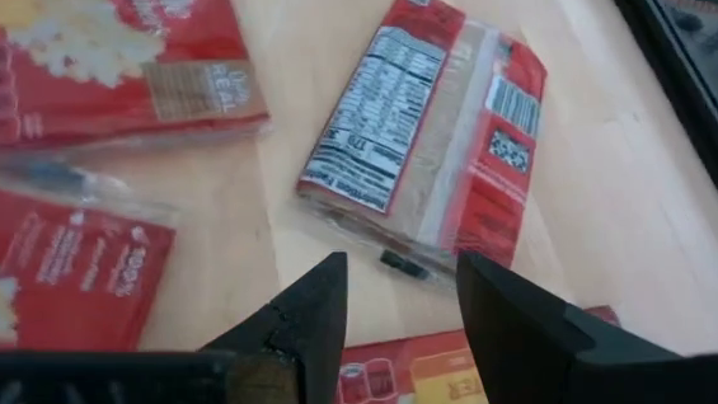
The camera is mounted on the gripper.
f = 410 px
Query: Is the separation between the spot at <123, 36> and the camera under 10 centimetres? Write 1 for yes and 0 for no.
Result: 0
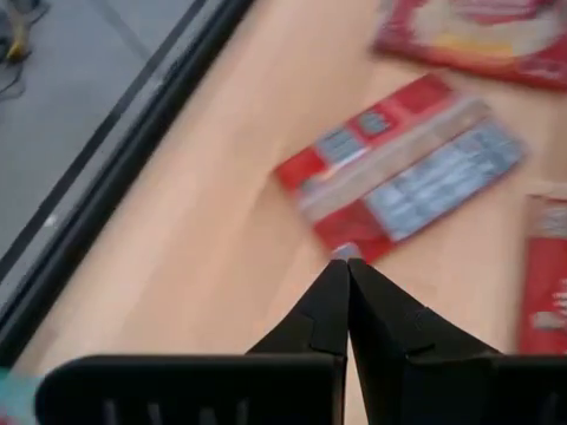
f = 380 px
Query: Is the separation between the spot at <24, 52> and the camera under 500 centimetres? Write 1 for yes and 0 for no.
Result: 1
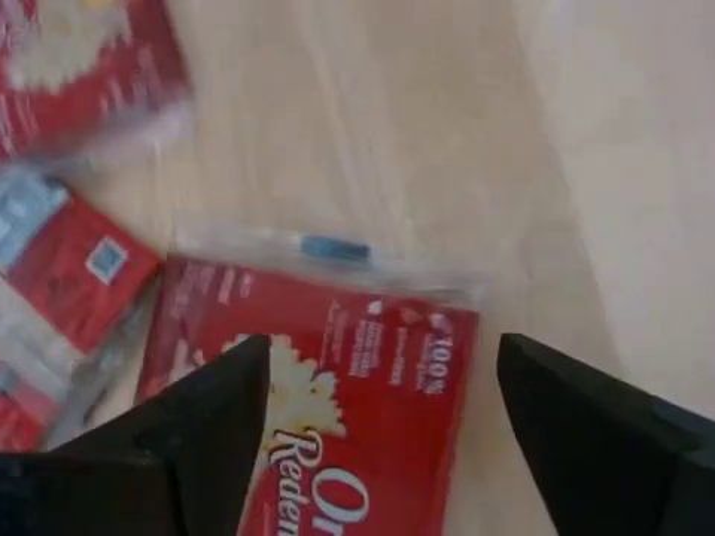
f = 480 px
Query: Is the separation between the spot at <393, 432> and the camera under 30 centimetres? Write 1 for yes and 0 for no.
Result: 1
